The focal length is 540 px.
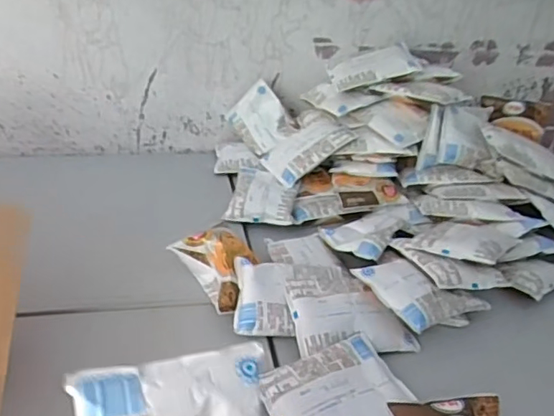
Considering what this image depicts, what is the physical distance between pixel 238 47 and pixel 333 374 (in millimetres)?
570

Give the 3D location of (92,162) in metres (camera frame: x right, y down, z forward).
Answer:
(-0.304, -0.075, 0.897)

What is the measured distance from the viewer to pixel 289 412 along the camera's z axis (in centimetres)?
46.2

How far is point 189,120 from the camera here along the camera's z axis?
0.918 meters

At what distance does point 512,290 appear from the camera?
636 mm

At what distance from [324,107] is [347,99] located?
46 mm

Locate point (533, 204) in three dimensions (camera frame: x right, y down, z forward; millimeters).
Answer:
(344, -4, 727)

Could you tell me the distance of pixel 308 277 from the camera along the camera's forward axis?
0.604 meters

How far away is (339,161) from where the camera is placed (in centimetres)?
82.4

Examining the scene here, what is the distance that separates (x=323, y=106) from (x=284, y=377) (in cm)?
49.0

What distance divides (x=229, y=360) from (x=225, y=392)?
17mm

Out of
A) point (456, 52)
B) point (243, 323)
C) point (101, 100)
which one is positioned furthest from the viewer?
point (456, 52)

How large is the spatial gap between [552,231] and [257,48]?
1.691ft

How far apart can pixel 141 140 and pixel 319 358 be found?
1.802 ft

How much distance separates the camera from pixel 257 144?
0.879m

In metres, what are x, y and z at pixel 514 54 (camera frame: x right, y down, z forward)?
(0.427, -0.277, 0.977)

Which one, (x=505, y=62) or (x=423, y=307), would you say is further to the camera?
(x=505, y=62)

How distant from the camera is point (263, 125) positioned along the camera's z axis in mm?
886

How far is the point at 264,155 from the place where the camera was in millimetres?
860

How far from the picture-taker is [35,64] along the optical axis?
823 millimetres

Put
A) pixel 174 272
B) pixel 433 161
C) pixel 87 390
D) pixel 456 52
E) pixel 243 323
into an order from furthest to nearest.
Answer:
pixel 456 52 > pixel 433 161 > pixel 174 272 > pixel 243 323 > pixel 87 390

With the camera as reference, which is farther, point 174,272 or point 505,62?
point 505,62
